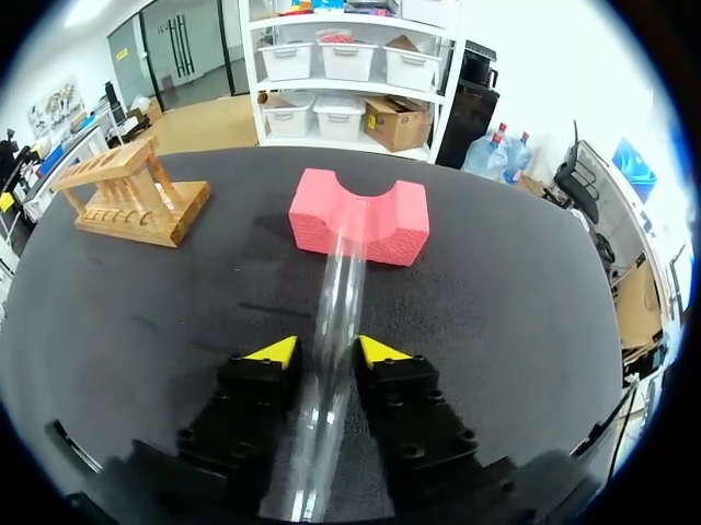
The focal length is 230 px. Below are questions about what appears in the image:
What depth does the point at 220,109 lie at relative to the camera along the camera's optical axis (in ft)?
7.434

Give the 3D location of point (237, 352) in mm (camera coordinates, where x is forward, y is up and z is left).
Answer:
(118, -57, 58)

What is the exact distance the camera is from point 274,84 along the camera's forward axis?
1026mm

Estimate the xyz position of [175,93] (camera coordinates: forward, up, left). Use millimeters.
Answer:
(2404, 2665, 2632)

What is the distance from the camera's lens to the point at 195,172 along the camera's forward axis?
0.712 ft

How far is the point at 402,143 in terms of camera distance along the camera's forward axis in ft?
4.197

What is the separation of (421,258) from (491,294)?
63mm

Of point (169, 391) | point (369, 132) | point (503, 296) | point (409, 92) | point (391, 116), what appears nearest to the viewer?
point (169, 391)

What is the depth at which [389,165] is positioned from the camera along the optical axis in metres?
0.222

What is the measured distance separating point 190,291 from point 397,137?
4.509 feet

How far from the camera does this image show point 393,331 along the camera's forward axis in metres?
0.129

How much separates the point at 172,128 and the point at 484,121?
11.005ft

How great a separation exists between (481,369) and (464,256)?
0.284 ft

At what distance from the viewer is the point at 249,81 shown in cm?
101.4

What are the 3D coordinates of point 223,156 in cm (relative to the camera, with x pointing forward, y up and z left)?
(23.1, 11.5, 13.1)

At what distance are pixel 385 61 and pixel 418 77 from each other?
260 mm

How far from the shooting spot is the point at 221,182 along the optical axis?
0.670 ft

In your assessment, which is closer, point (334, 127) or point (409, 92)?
point (409, 92)

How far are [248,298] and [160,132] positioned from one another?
3.418m

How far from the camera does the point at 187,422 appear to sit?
0.292ft

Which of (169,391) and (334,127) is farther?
(334,127)

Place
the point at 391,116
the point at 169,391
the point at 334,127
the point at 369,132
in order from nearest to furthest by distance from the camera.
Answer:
the point at 169,391 < the point at 391,116 < the point at 334,127 < the point at 369,132

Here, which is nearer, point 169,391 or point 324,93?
point 169,391
